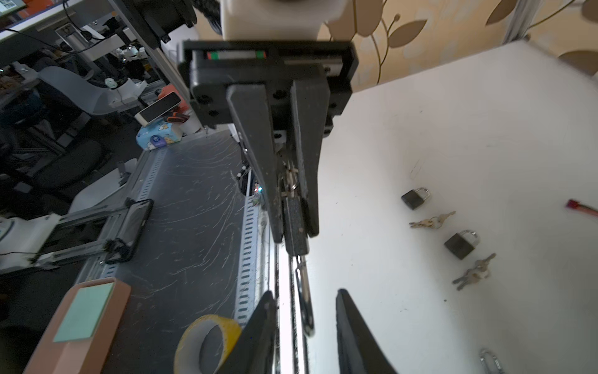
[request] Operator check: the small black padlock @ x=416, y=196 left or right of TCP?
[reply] Right.
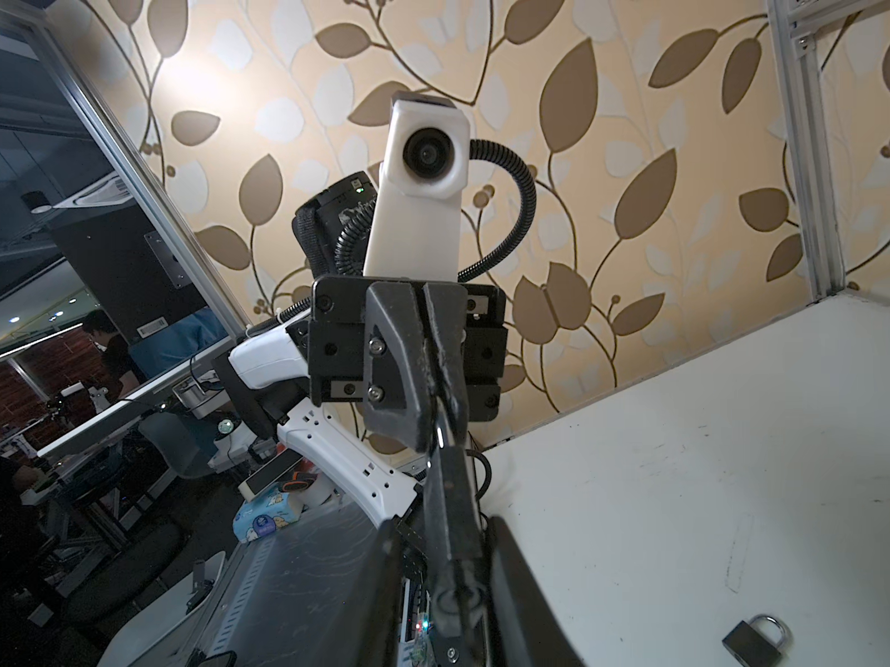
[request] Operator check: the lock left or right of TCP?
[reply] Right.
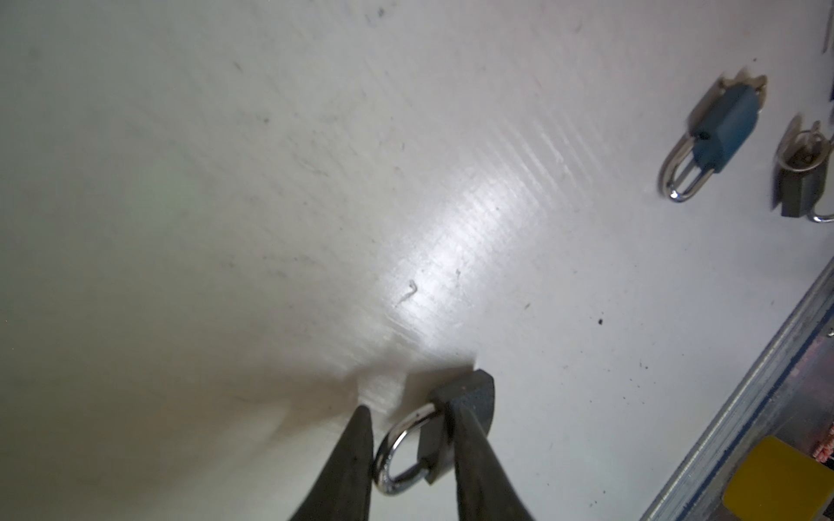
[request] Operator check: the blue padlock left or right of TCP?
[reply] Right.
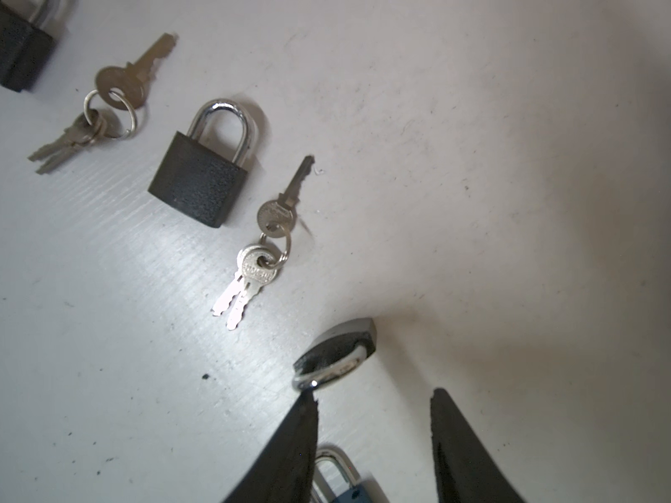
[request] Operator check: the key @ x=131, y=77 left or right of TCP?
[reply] Left.
